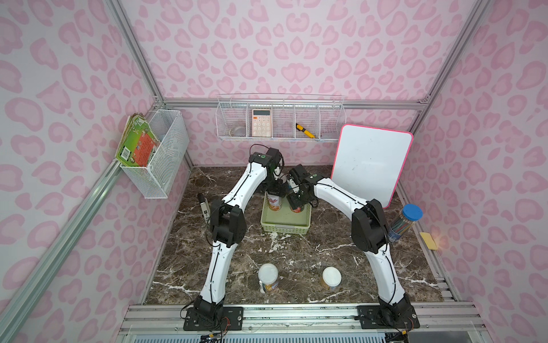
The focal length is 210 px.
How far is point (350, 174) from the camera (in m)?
0.949
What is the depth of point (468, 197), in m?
0.803
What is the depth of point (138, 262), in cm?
84.0
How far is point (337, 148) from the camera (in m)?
0.921
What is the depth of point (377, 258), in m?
0.601
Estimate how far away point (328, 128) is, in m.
1.045
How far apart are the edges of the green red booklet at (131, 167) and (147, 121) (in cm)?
17.5
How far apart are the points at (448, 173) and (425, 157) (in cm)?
16.0
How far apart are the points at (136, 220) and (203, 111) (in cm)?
55.7
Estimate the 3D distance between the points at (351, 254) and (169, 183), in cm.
80.1
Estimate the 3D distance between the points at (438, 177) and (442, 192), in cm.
6.6
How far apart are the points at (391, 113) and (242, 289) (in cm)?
103.1
